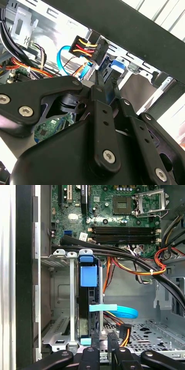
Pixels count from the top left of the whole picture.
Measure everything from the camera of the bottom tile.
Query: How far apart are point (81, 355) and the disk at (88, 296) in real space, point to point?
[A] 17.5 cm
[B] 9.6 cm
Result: B
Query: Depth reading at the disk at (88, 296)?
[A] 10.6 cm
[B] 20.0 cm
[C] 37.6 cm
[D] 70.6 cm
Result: B
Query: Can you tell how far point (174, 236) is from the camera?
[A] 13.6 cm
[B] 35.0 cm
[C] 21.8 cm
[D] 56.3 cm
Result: B
